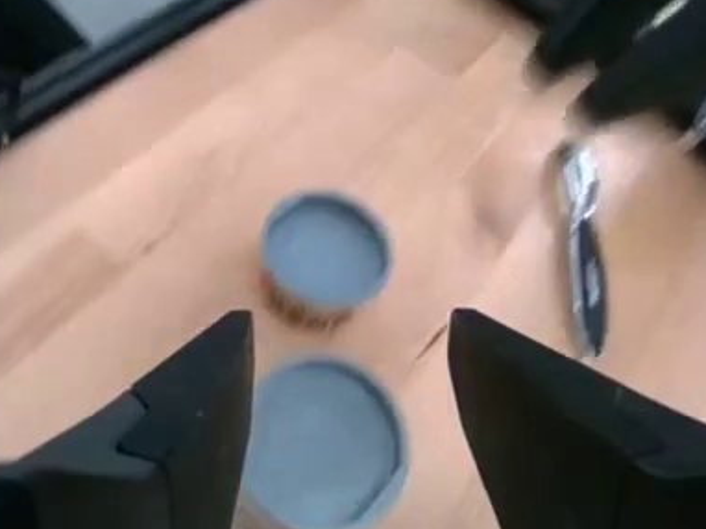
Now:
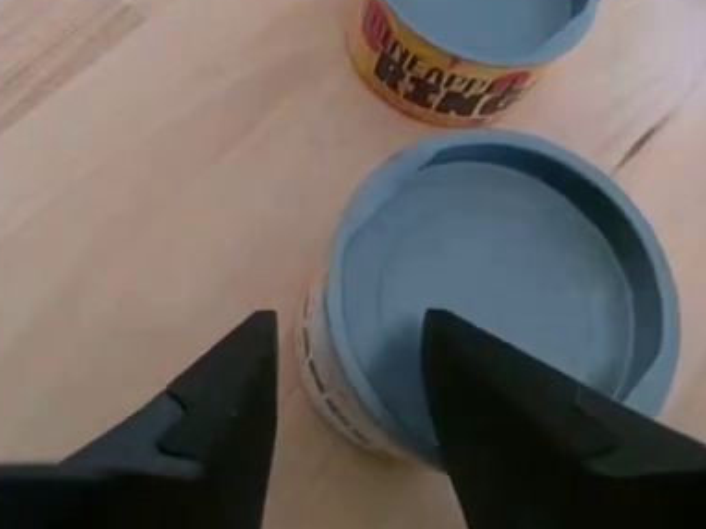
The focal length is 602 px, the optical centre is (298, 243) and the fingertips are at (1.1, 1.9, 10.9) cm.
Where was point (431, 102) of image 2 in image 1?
[302, 322]
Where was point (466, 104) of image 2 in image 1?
[321, 324]
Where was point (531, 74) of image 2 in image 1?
[356, 308]
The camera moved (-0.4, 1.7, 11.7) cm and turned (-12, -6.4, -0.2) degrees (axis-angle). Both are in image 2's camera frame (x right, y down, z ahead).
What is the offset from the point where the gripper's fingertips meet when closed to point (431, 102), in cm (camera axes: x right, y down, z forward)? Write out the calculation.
Same point in image 1: (302, 322)
Lens distortion: small
Corrected for the turn = (302, 322) rotated by (12, 6.4, 0.2) degrees = (370, 195)
Disparity in y = 195 - 102 = 93 px
Pixels from centre = 195 - 243 = -48 px
Depth = (focal length * move down - pixels from centre * move ahead) / disparity = (602 * 1.7 - (-48) * 11.7) / 93 = (1023.4 - (-561.6)) / 93 = 1585 / 93 = 17.0 cm
Right of the camera = (x - centre x) * depth / focal length = (431 - 298) * 17.0 / 602 = 3.8 cm
Down from the camera = (y - centre y) * depth / focal length = (102 - 243) * 17.0 / 602 = -4.0 cm
Offset = (right, down, depth) - fingertips = (3.8, -4.0, 17.0) - (1.1, 1.9, 10.9) = (2.7, -5.9, 6.1) cm
If I closed now, would that point be between the fingertips? no
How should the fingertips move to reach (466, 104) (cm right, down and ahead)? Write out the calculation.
Same point in image 1: (321, 324)
Lens distortion: small
Corrected for the turn = (321, 324) rotated by (12, 6.4, 0.2) degrees = (389, 198)
Disparity in y = 198 - 104 = 94 px
Pixels from centre = 198 - 243 = -45 px
Depth = (focal length * move down - pixels from centre * move ahead) / disparity = (602 * 1.7 - (-45) * 11.7) / 94 = (1023.4 - (-526.5)) / 94 = 1549.9 / 94 = 16.5 cm
Right of the camera = (x - centre x) * depth / focal length = (466 - 298) * 16.5 / 602 = 4.6 cm
Down from the camera = (y - centre y) * depth / focal length = (104 - 243) * 16.5 / 602 = -3.8 cm
Offset = (right, down, depth) - fingertips = (4.6, -3.8, 16.5) - (1.1, 1.9, 10.9) = (3.5, -5.7, 5.6) cm
If I closed now, would that point be between the fingertips? no
